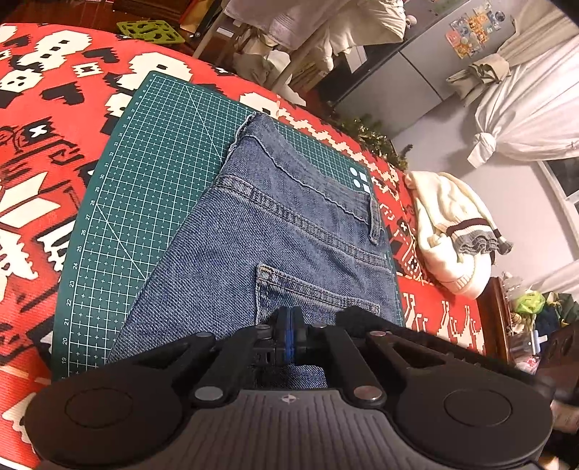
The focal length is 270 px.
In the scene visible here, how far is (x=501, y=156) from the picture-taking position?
1.041 metres

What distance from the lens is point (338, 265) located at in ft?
0.650

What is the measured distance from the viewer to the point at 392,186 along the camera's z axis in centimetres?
38.1

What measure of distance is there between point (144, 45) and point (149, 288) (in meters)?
0.267

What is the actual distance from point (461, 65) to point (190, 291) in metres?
1.803

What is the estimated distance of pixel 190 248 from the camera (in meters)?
0.132

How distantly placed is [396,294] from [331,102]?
156.0cm

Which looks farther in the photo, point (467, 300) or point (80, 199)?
point (467, 300)

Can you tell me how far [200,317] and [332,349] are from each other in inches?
2.85

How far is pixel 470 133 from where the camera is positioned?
1.212 meters

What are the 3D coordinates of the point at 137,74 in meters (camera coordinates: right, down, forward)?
(-0.138, -0.162, 0.177)

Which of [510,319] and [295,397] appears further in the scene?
[510,319]

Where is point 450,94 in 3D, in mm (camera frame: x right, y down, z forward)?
(1026, -1000, 1262)

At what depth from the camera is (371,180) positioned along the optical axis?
13.33 inches

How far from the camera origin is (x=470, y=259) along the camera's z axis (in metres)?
0.323

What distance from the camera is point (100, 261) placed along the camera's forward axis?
0.118m

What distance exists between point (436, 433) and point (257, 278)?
4.87 inches

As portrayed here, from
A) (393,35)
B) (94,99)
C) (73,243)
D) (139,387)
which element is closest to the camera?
(139,387)

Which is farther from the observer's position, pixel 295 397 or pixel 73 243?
pixel 73 243

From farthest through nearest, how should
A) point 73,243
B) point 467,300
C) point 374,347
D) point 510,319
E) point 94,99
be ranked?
point 510,319, point 467,300, point 94,99, point 73,243, point 374,347

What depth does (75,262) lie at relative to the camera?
10.9cm

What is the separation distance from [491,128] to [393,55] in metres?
0.668

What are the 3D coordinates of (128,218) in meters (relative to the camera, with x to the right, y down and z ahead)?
(-0.094, -0.020, 0.136)
